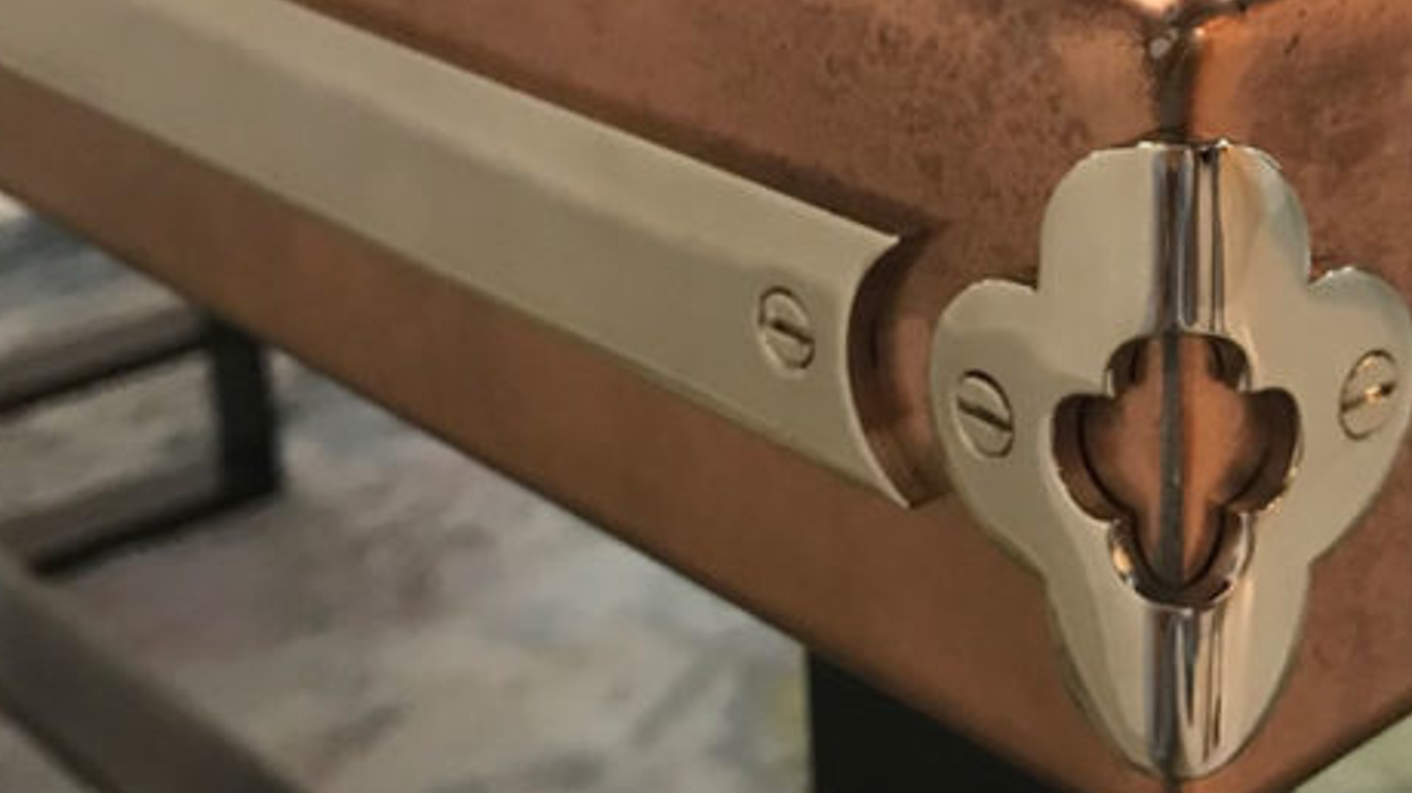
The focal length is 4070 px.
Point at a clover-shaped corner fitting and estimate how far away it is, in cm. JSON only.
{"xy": [1084, 351], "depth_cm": 51.5}
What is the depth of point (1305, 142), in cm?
51.3
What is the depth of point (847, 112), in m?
0.529
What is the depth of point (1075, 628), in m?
0.526
